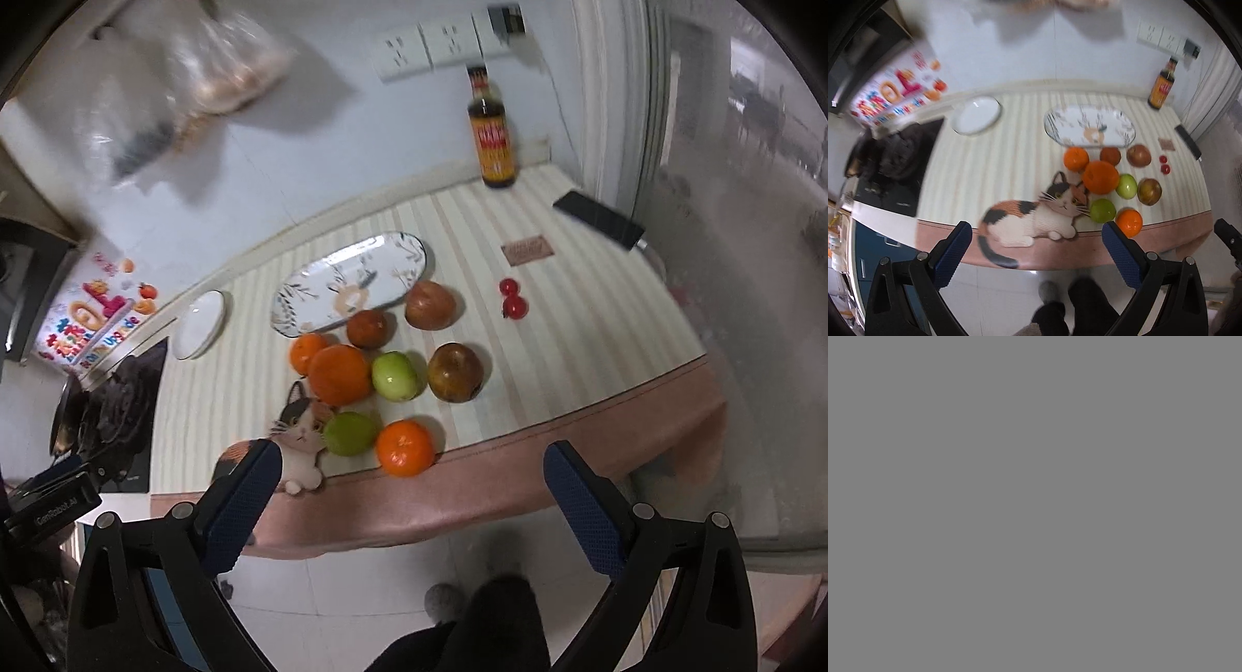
Judging from the image, how far is the phone at (600, 218) from the sauce bottle at (491, 134)?

~22.5 cm

Give the depth of the phone at (600, 218) relative to the camera.

~42.6 cm

Depth order question: does the spot at (198, 189) come after the spot at (337, 446) going away from the camera? Return a boolean.

true

Along the viewing direction, how far away is the sauce bottle at (491, 134)?

~43.0 cm

